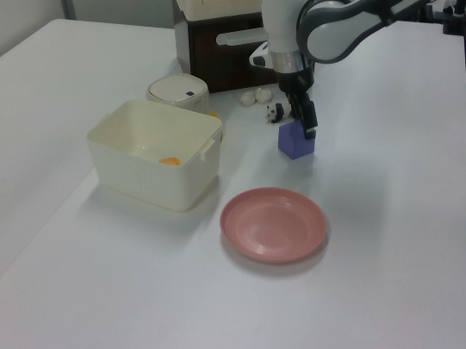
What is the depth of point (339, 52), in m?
0.899
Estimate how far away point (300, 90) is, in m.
1.075
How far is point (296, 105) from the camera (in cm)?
110.9
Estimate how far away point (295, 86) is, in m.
1.071
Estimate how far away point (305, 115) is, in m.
1.074
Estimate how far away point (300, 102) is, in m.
1.089
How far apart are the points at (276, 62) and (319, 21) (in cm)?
17.5
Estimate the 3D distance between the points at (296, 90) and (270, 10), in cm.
18.2
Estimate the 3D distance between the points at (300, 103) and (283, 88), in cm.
4.7
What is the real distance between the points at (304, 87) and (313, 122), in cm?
7.6
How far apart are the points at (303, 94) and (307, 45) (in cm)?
18.8
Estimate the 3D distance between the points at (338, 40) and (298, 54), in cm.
14.2
